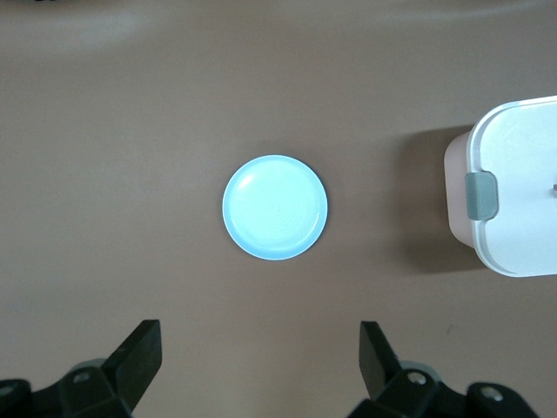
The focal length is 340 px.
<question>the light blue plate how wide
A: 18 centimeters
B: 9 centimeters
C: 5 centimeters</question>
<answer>A</answer>
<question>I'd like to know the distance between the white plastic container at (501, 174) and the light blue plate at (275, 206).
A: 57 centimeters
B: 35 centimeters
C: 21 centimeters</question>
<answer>B</answer>
